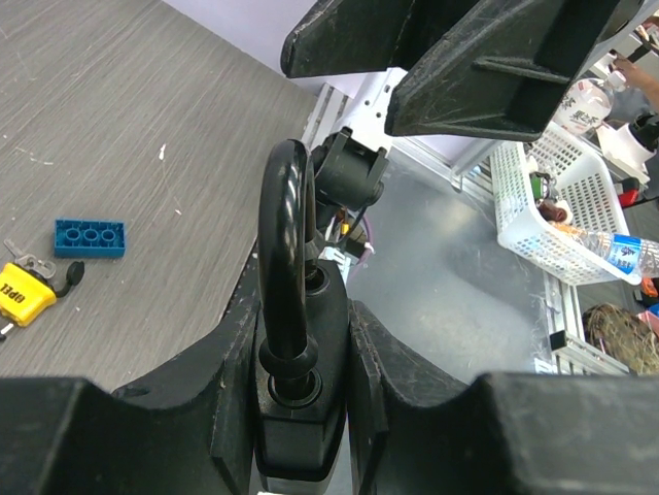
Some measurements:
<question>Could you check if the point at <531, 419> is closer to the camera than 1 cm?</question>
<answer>no</answer>
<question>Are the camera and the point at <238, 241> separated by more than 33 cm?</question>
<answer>yes</answer>
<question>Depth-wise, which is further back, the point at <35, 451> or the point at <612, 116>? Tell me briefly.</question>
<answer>The point at <612, 116>, it's more distant.</answer>
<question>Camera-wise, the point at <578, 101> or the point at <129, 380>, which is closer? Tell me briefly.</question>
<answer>Pretty sure it's the point at <129, 380>.</answer>
